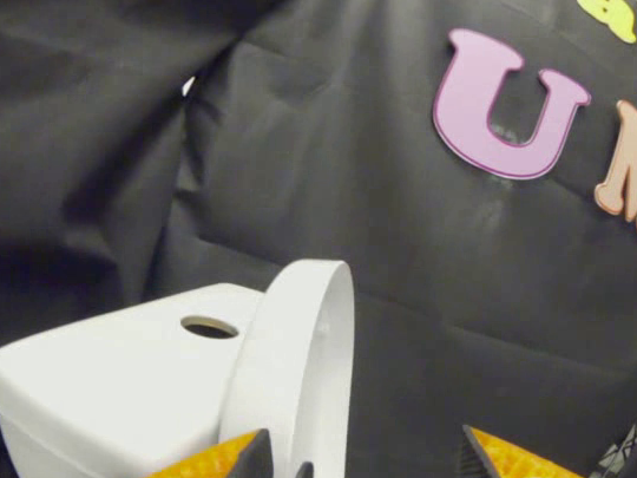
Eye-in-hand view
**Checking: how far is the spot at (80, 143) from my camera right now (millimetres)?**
303 millimetres.

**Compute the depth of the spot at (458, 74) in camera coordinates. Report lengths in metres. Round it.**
0.61 metres or so.

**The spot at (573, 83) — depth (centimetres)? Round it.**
The camera is 60 centimetres from the spot at (573, 83).

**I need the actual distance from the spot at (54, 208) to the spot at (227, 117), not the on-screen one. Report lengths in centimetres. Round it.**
That's roughly 34 centimetres.

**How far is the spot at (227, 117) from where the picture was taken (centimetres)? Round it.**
57 centimetres or so.

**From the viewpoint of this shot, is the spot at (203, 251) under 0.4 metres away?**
No.

